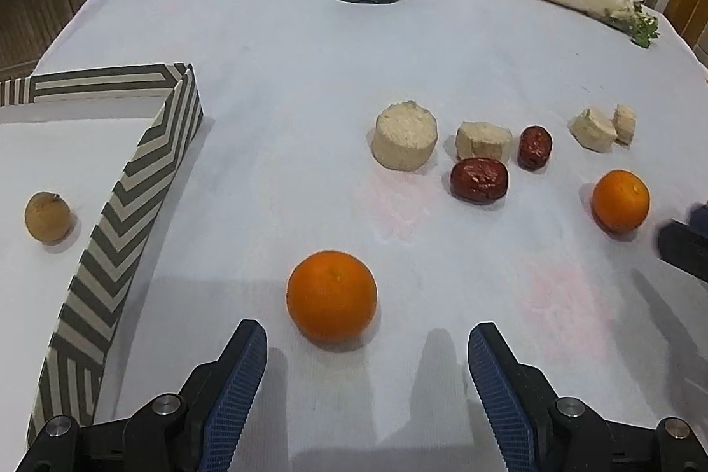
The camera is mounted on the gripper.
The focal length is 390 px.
the orange near column 330, row 292 width (real) - 30 millimetres
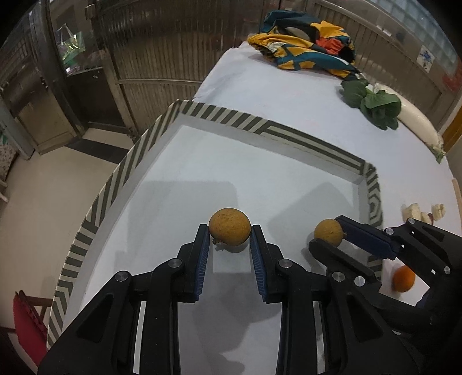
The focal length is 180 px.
the tan round fruit near column 228, row 226 width (real) - 28 millimetres
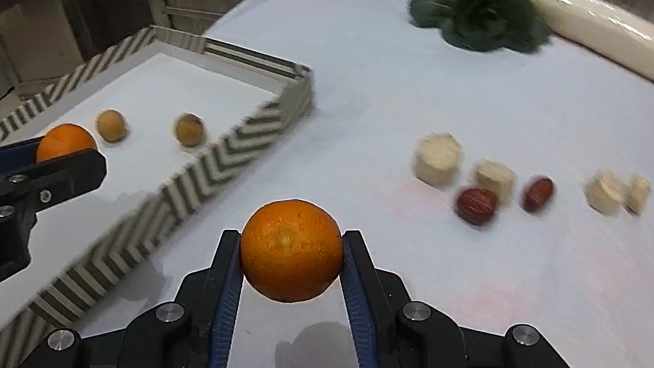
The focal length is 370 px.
the dimpled round orange near column 293, row 254 width (real) - 31 millimetres
